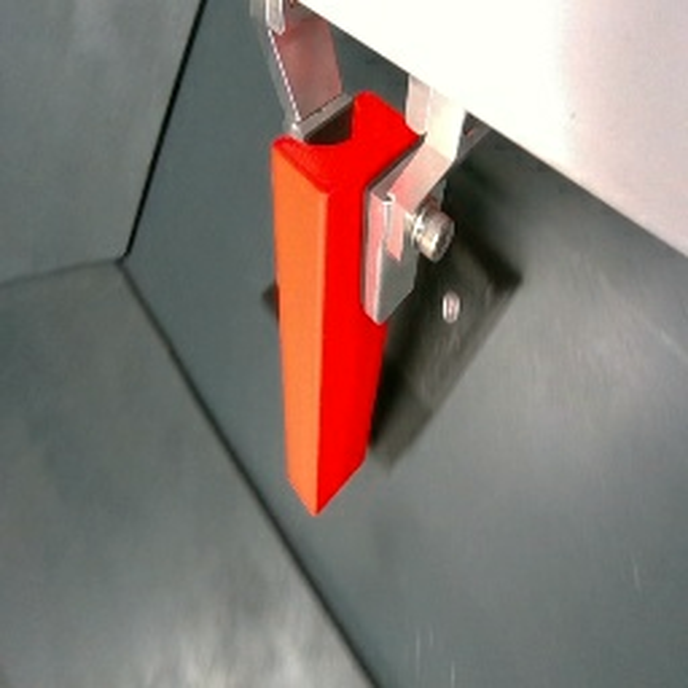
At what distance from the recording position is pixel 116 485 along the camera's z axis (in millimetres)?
345

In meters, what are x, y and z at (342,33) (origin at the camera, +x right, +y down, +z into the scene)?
(0.004, -0.151, 0.271)

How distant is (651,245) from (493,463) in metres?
0.116

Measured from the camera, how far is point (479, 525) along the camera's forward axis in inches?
9.97

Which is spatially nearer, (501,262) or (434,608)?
(501,262)

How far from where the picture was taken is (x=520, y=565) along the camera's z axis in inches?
9.57

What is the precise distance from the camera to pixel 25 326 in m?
0.394

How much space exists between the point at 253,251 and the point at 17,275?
260mm

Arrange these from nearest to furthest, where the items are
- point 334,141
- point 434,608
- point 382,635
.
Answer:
1. point 334,141
2. point 434,608
3. point 382,635

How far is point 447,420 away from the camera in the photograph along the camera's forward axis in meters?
0.258

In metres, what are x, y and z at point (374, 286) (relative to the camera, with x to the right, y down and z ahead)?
(0.012, -0.013, 0.125)

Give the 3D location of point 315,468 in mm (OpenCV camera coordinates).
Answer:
(-9, 42, 186)

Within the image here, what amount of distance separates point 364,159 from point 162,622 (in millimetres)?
309

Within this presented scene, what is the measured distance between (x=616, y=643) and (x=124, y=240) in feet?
1.443

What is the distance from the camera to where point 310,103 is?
11.9 centimetres

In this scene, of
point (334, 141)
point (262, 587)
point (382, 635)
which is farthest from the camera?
point (262, 587)

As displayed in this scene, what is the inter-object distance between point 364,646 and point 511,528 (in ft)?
0.446

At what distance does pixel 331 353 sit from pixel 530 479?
0.505 feet

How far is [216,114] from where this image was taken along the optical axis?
1.097 ft

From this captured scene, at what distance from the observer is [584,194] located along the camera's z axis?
209 mm

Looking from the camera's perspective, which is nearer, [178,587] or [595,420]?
[595,420]

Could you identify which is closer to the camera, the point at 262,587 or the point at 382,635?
the point at 382,635

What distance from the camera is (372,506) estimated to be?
0.960ft
